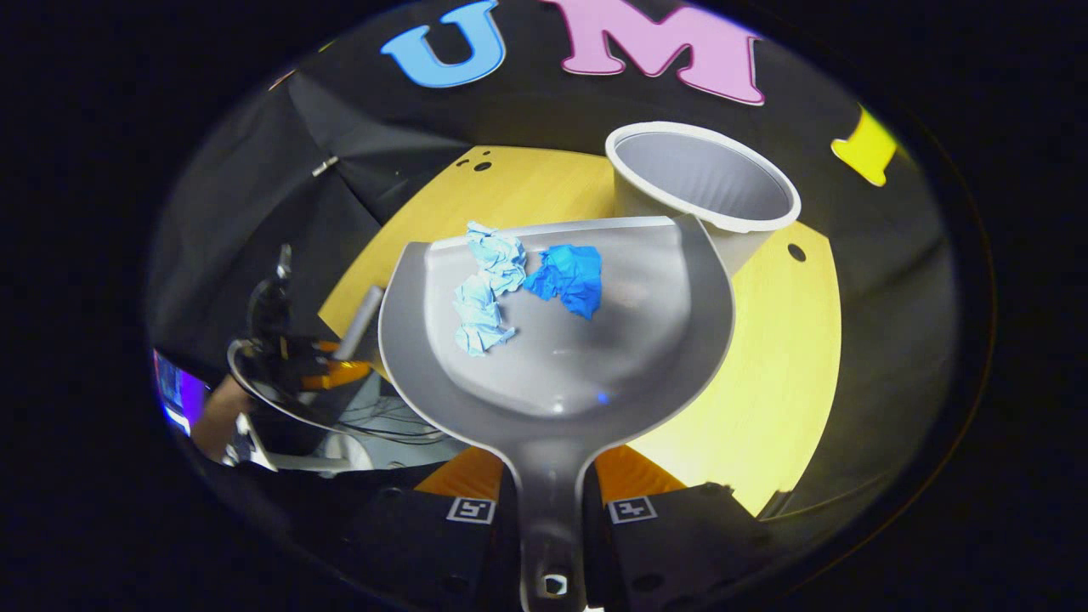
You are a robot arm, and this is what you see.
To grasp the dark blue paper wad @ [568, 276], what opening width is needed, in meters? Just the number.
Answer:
0.043
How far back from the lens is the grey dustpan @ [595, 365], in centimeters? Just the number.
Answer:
14.6
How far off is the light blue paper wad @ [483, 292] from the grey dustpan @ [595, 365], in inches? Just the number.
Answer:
3.3
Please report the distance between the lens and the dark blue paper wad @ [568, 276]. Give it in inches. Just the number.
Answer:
6.3
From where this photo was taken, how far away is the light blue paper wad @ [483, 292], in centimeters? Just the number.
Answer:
16.6
